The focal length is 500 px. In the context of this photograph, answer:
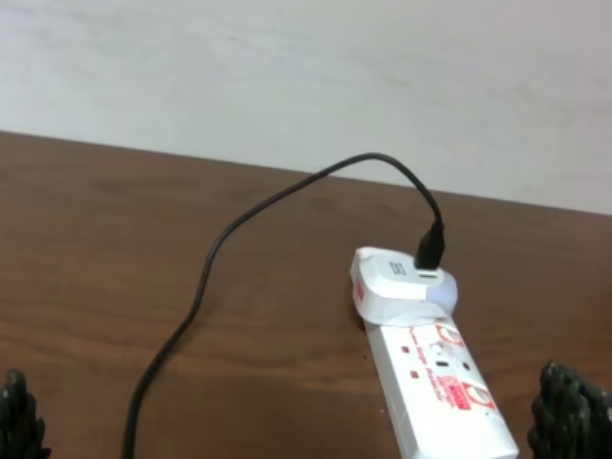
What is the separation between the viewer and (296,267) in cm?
44.1

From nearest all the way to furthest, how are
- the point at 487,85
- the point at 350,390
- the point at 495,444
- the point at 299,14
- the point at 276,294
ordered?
the point at 495,444 → the point at 350,390 → the point at 276,294 → the point at 299,14 → the point at 487,85

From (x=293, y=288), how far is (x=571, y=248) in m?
0.346

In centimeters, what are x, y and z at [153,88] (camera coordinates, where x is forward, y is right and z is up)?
(56.7, -17.5, 16.1)

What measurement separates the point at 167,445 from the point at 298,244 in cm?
24.4

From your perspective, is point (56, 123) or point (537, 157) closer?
point (56, 123)

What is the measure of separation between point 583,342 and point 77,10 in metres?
0.579

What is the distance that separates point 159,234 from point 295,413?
22.2 centimetres

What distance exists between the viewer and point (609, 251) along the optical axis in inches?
22.90

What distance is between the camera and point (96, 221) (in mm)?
452

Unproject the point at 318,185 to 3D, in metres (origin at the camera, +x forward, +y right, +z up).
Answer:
(0.603, 0.014, 0.052)

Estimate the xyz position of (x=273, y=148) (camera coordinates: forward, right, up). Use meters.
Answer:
(0.614, -0.041, 0.098)

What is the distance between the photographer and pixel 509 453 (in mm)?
278

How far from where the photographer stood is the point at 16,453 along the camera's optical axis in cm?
8.2

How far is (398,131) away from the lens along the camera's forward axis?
617 mm

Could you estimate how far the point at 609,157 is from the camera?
65.3 cm

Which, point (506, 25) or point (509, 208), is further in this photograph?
point (509, 208)

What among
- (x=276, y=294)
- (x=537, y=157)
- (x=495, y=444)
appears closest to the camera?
(x=495, y=444)

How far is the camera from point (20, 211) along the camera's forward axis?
44.4 centimetres

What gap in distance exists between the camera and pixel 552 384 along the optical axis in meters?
0.094

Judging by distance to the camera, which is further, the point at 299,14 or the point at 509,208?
the point at 509,208

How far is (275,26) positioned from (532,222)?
37.8cm

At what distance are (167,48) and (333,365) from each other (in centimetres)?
39.6
